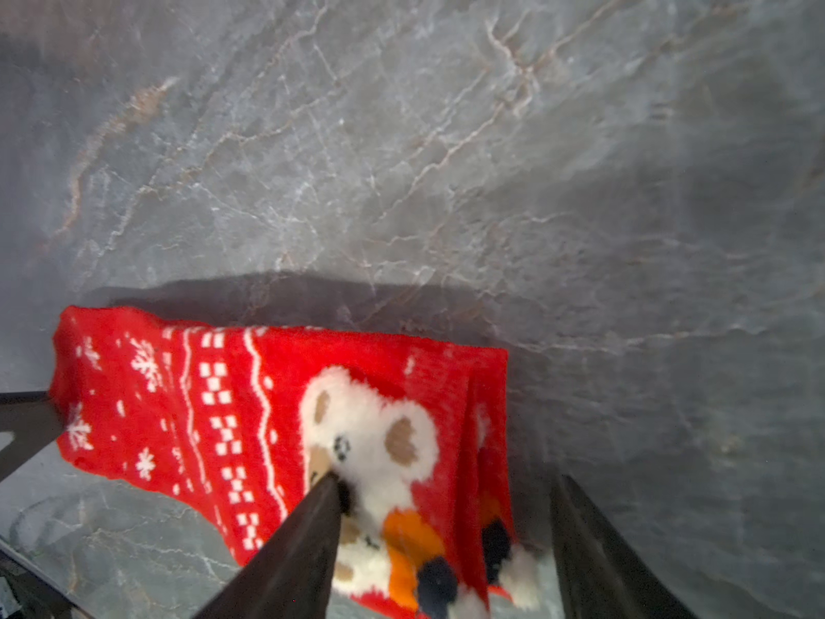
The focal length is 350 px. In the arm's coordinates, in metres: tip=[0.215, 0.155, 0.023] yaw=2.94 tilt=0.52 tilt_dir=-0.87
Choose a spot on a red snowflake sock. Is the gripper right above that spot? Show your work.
Red snowflake sock: pixel (214, 416)
Spot straight below the gripper: (444, 498)
Error right in the image: about -0.091 m
Error up in the image: about 0.006 m
Image right, in the arm's axes = (cos(yaw), sin(yaw)) = (cos(2.94), sin(2.94)) = (-0.980, 0.200)
Image up, in the arm's axes = (-sin(yaw), cos(yaw)) = (-0.200, -0.980)
Move = error right * image right + error up * image up = -0.091 * (-0.980, 0.200) + 0.006 * (-0.200, -0.980) = (0.088, -0.024) m
New position = tip + move = (0.215, 0.155) + (0.088, -0.024) = (0.303, 0.131) m
Distance to move = sqrt(0.088^2 + (-0.024)^2) = 0.091 m
Lined up (within 0.02 m)? 0.091 >= 0.02, so no
